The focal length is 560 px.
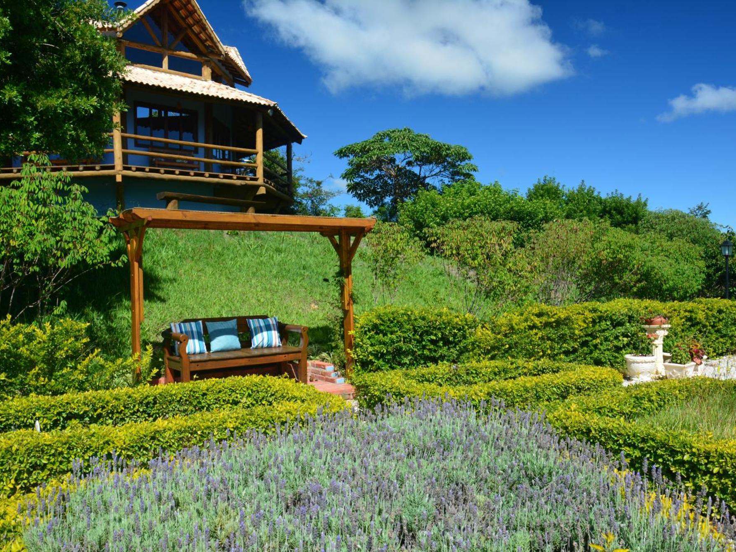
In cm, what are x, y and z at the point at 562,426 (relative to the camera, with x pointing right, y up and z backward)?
(174, -135, -495)

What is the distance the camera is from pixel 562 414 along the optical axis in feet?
16.7

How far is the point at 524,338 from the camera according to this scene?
9.22 metres

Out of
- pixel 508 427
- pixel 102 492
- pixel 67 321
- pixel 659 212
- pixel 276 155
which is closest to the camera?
pixel 102 492

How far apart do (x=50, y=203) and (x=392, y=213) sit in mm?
25420

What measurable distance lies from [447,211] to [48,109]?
727 inches

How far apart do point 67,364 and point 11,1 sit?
555 centimetres

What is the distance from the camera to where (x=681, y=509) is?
3.00m

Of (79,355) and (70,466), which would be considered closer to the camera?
(70,466)

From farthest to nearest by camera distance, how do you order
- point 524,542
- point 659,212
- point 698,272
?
point 659,212, point 698,272, point 524,542

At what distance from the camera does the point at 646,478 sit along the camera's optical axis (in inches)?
147

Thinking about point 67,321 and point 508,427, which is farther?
point 67,321

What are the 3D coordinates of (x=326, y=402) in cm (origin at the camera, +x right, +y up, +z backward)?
(-42, -127, -560)

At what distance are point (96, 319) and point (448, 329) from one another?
750 cm

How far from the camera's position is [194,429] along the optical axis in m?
5.14

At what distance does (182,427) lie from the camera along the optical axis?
5083mm

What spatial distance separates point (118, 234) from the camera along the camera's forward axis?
41.3ft

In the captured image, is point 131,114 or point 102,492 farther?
point 131,114

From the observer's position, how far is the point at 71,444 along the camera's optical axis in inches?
181

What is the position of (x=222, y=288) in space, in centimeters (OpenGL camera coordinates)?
(-376, -32, -1448)

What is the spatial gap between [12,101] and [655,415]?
31.9 ft

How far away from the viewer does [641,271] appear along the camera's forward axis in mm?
14061

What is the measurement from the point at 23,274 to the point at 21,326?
10.1ft
